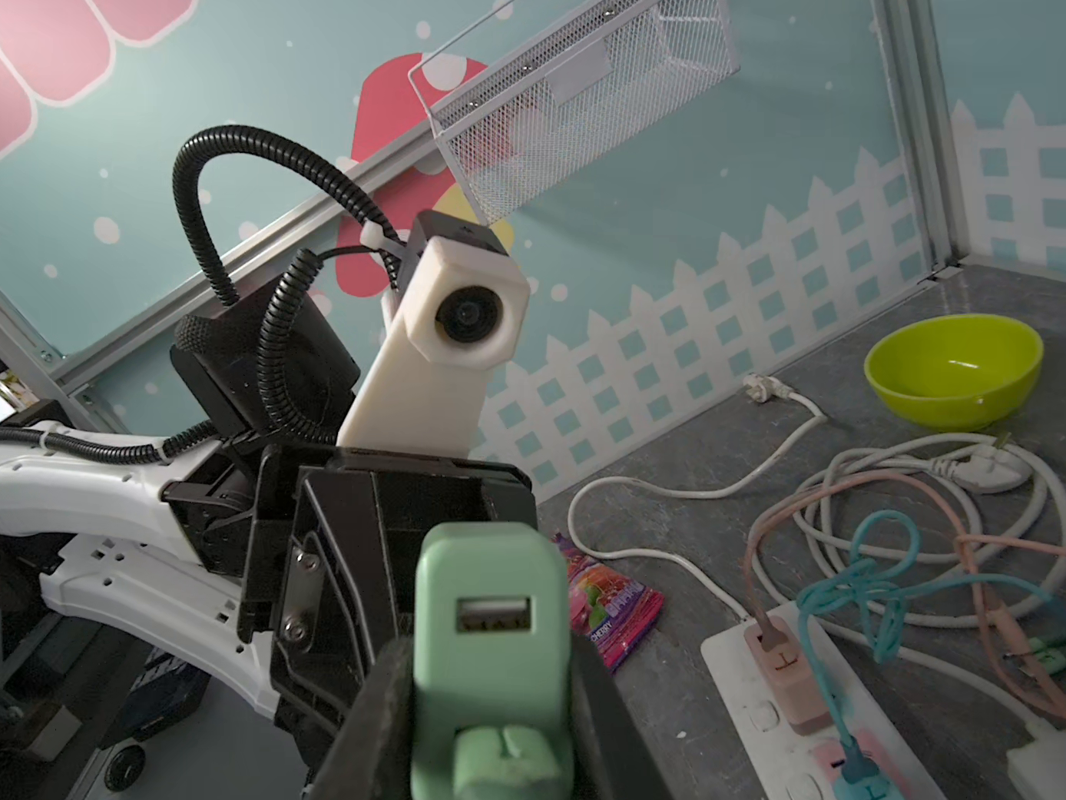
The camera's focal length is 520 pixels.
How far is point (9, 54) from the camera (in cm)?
50.6
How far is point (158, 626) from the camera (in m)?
0.372
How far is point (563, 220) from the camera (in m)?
0.602
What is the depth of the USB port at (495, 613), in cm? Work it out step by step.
Real size ≈ 1.2 cm
Edge pixels: (457, 615), (530, 613)
Size in pixels = √((530 - 457)² + (615 - 613)²) = 73 px
Distance = focal length · real size / size in pixels = 520 · 1.2 / 73 = 8.5 cm
